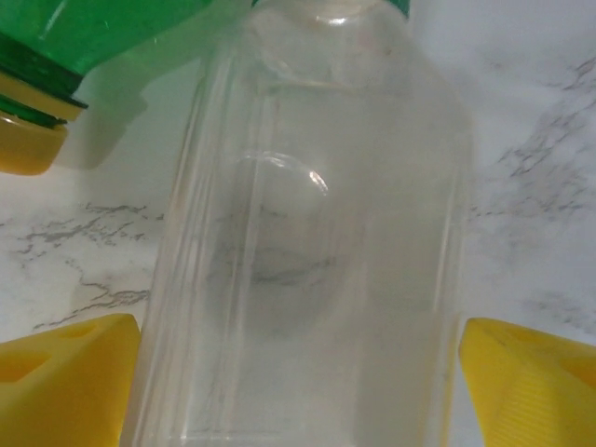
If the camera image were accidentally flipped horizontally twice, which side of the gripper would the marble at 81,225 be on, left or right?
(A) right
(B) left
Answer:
B
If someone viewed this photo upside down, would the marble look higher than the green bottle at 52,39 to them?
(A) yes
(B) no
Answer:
A
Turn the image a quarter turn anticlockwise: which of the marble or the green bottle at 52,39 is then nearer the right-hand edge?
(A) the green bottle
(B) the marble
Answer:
B
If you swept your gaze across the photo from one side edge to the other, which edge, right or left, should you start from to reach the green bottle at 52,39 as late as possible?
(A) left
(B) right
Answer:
B
